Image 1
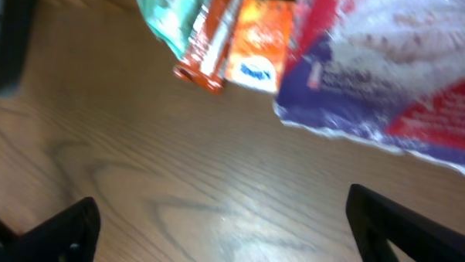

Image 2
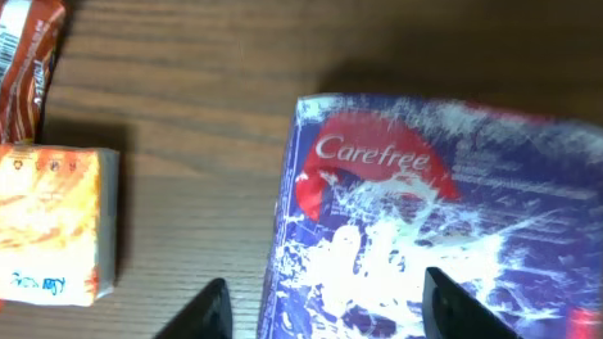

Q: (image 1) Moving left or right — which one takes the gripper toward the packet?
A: Right
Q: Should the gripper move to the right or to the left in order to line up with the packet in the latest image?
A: Left
